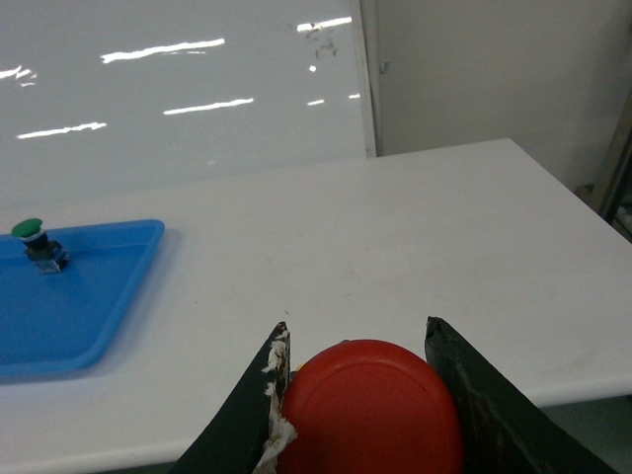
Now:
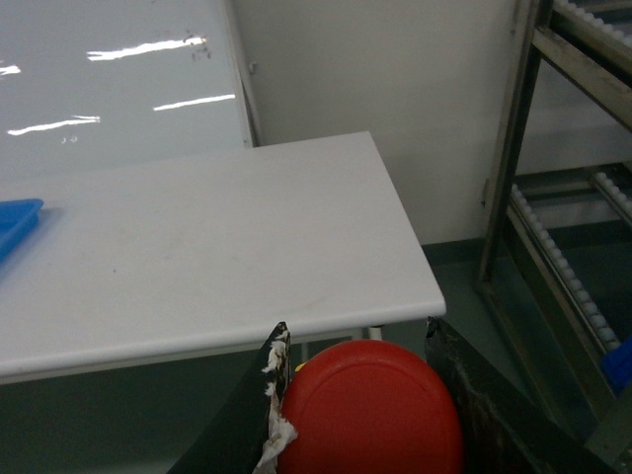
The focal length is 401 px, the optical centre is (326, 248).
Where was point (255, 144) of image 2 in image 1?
[377, 153]
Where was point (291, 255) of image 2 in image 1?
[508, 288]
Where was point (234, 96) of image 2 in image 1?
[360, 97]
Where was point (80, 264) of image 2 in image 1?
[239, 300]
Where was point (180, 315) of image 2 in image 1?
hidden
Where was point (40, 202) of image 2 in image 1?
[161, 224]
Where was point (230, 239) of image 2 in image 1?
[418, 268]
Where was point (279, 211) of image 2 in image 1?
[459, 233]
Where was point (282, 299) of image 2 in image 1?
[533, 348]
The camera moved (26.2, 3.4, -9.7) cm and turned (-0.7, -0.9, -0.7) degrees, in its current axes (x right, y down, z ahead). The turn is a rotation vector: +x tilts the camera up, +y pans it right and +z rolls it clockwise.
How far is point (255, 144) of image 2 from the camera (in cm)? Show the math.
Match in image 1: (377, 153)
Lens distortion: small
With the camera's turn undone = (377, 153) rotated by (0.7, 0.9, 0.7) degrees = (385, 148)
Shift in x = 385 - 255 = 130 px
Pixels from centre = 385 - 326 = 59 px
Depth = (focal length * move right - pixels from centre * move ahead) / shift = (401 * 26.2 - 59 * (-9.7)) / 130 = (10506.2 - (-572.3)) / 130 = 11078.5 / 130 = 85.2 cm
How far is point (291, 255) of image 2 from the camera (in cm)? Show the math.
Match in image 1: (508, 288)
Lens distortion: small
With the camera's turn undone = (508, 288) rotated by (0.7, 0.9, 0.7) degrees = (515, 286)
Shift in x = 515 - 291 = 224 px
Pixels from centre = 515 - 326 = 189 px
Depth = (focal length * move right - pixels from centre * move ahead) / shift = (401 * 26.2 - 189 * (-9.7)) / 224 = (10506.2 - (-1833.3)) / 224 = 12339.5 / 224 = 55.1 cm
